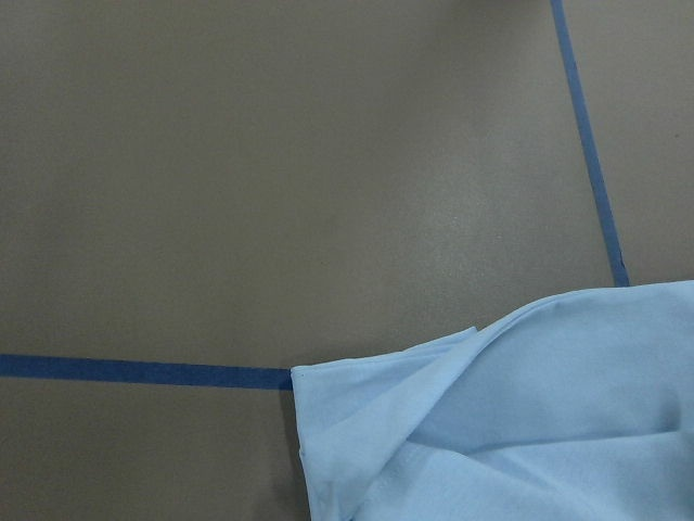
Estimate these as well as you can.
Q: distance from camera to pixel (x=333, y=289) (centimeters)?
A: about 26.6 cm
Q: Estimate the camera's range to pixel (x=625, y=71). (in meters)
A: about 0.378 m
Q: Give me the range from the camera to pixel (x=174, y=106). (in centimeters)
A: about 29.9 cm
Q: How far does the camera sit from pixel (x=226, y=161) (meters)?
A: about 0.289 m
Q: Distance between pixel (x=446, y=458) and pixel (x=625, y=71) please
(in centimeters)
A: about 32.1 cm
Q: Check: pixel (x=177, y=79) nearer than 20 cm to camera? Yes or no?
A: no
